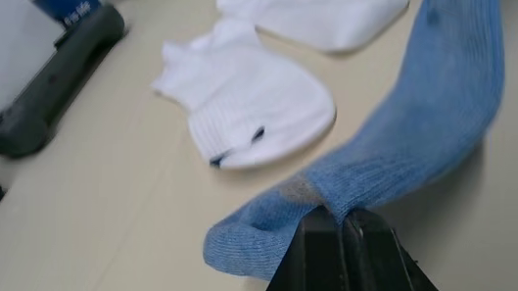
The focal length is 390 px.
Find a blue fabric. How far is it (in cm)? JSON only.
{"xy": [385, 165], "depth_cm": 10.4}
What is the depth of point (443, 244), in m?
0.141
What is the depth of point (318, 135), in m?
0.215
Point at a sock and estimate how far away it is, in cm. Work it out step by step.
Pixel: (257, 107)
Opposite edges: (189, 127), (286, 58)
Apparent size = √((286 - 189)² + (127 - 58)²) = 119 px
Real size ≈ 8.3 cm
Distance = focal length · real size / apparent size = 390 · 8.3 / 119 = 27.2 cm
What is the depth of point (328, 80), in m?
0.241
